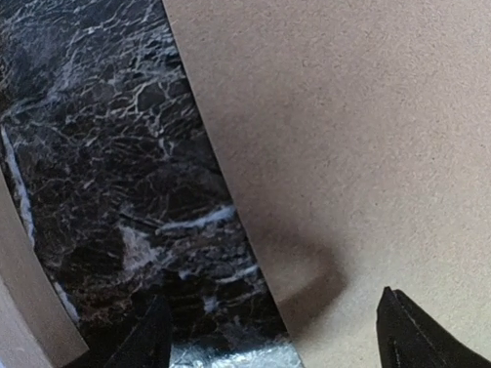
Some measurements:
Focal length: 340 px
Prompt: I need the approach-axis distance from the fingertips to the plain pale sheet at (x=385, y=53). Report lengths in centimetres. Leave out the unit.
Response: 5.8

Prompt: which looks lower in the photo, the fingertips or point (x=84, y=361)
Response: point (x=84, y=361)

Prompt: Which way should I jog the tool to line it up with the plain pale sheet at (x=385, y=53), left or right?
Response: right

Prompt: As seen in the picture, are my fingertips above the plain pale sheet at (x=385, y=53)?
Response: no

